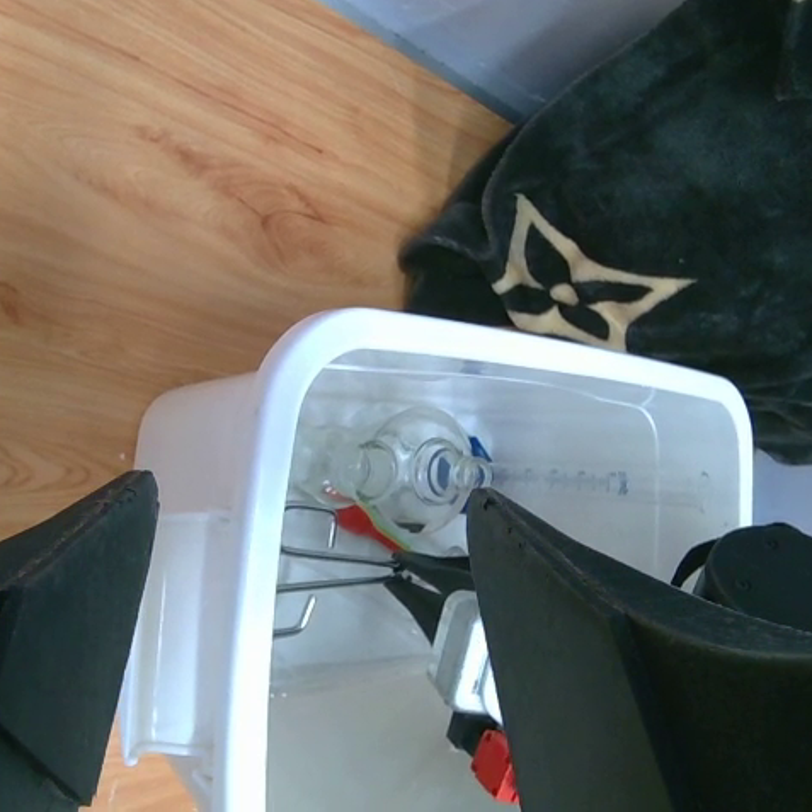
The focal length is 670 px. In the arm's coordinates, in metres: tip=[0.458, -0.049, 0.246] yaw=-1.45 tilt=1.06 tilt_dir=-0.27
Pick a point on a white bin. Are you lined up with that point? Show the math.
White bin: pixel (348, 736)
Going straight down, the gripper lands at: (65, 465)
Offset right in the image ~ 0.194 m
Offset up in the image ~ -0.180 m
Image right, in the arm's axes = (cos(yaw), sin(yaw)) = (cos(-1.45), sin(-1.45)) = (0.121, -0.993)
Image up, in the arm's axes = (-sin(yaw), cos(yaw)) = (0.993, 0.121)
Move = offset right * image right + offset up * image up = 0.194 * (0.121, -0.993) + (-0.180) * (0.993, 0.121) = (-0.155, -0.214) m
New position = tip + move = (0.458, -0.049) + (-0.155, -0.214) = (0.303, -0.263) m
Distance to move = sqrt((-0.155)**2 + (-0.214)**2) = 0.264 m
Lined up (within 0.02 m)? 0.264 >= 0.02, so no
